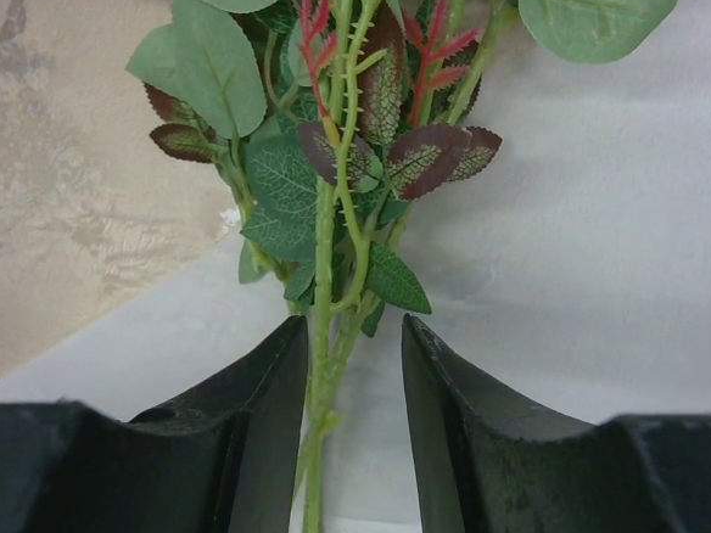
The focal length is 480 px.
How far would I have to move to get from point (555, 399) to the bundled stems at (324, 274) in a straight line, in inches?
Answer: 4.1 inches
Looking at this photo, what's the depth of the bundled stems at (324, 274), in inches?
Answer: 6.6 inches
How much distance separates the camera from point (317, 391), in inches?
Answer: 7.1 inches
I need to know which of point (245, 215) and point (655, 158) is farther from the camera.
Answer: point (245, 215)
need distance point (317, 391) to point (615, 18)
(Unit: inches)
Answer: 5.9 inches
